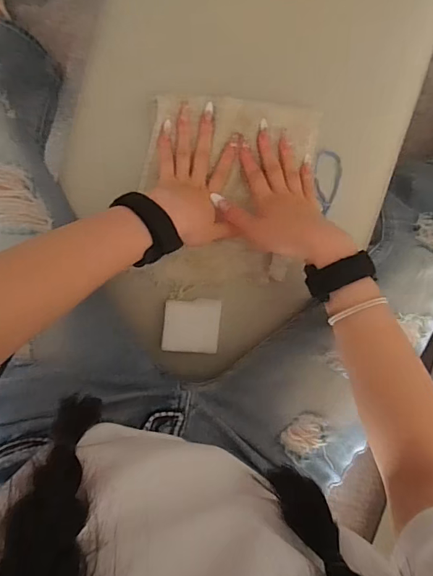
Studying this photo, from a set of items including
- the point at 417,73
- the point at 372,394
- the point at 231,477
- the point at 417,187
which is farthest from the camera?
the point at 417,187

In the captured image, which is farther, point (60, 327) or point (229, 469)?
point (60, 327)

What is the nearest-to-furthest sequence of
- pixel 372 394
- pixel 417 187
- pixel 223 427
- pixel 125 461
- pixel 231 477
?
pixel 125 461 → pixel 231 477 → pixel 372 394 → pixel 223 427 → pixel 417 187

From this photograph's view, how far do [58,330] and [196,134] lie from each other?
25.3 centimetres

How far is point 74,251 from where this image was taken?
299 mm

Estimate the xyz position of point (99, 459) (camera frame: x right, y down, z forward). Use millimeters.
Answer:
(-74, 108, 256)

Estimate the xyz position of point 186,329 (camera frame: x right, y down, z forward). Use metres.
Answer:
(-0.035, 0.047, 0.475)

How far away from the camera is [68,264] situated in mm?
296

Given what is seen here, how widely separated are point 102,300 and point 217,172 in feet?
0.608

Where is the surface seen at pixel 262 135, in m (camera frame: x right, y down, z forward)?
(0.047, -0.163, 0.483)

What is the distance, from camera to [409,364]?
1.149 feet

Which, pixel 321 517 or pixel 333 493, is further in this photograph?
pixel 333 493

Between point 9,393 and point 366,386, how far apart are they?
0.317 metres

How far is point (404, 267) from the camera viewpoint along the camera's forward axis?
51.5 cm

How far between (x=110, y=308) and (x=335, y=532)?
0.298 meters

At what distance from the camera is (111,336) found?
447 mm

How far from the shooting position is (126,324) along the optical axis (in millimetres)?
462

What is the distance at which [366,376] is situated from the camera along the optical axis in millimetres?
362

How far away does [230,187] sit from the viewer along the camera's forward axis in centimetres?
47.9

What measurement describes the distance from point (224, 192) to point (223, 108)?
8.8cm

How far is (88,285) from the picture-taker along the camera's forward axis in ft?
1.029

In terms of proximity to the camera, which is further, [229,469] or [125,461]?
[229,469]

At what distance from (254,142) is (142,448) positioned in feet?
1.115
